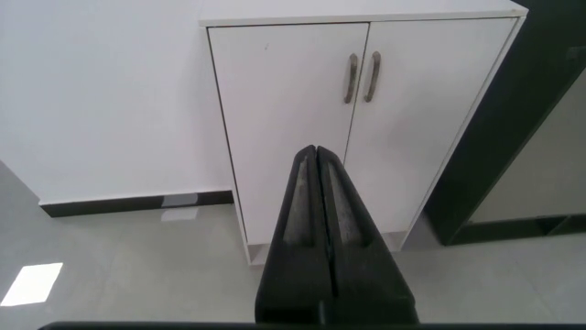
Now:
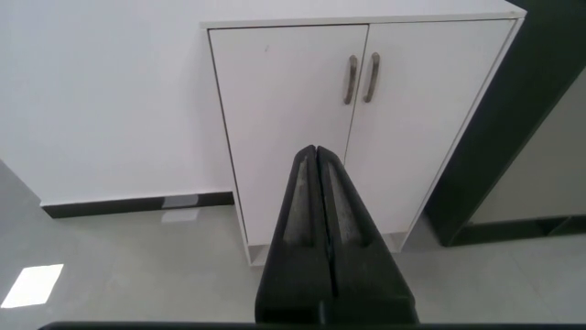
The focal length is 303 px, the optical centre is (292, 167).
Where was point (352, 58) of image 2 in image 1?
[353, 56]
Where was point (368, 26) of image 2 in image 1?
[369, 24]
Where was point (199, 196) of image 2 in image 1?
[198, 195]
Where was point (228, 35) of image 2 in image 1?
[228, 33]
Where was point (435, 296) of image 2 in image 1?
[434, 295]
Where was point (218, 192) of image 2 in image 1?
[217, 191]
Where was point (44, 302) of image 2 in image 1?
[44, 300]
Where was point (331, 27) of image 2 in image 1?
[332, 26]
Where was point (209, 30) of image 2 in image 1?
[208, 28]
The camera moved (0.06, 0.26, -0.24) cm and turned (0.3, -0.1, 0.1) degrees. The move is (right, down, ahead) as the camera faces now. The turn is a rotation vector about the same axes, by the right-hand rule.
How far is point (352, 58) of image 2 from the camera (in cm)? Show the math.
Same point in image 1: (353, 56)
Lens distortion: small
Without the rotation = (353, 56) rotated by (-0.3, 0.1, -0.1) degrees = (353, 58)
Parallax in x = 353 − 352 = 1 px, too small to triangulate
Estimated depth ≈ 47.9 cm
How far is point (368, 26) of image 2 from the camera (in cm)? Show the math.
Same point in image 1: (369, 24)
Lens distortion: small
Without the rotation = (369, 24) rotated by (-0.3, 0.1, -0.1) degrees = (369, 26)
Parallax in x = 369 − 368 = 1 px, too small to triangulate
Estimated depth ≈ 45.1 cm
